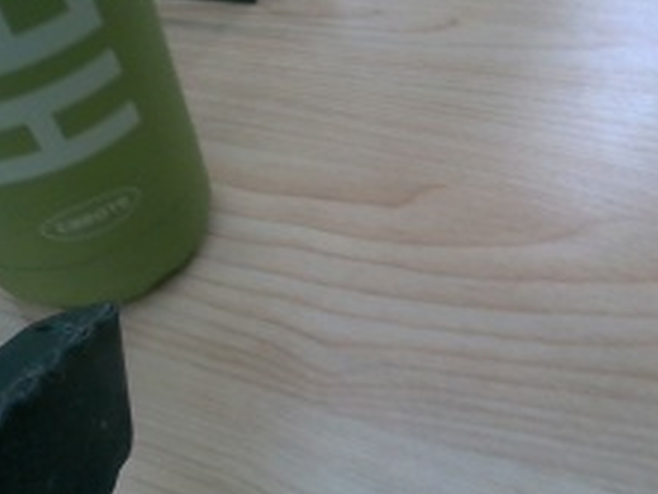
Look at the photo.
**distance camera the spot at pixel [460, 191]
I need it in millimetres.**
That's 206 mm.

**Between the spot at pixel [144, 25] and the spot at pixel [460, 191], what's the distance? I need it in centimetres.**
Roughly 10.5 cm in a straight line.

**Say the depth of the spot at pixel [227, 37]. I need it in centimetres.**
Maybe 27.6 cm.

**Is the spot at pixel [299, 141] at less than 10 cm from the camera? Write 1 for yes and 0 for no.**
0

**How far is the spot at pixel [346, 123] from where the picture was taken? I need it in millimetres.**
I'd say 232 mm.

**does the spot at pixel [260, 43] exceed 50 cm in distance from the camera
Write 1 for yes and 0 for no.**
0

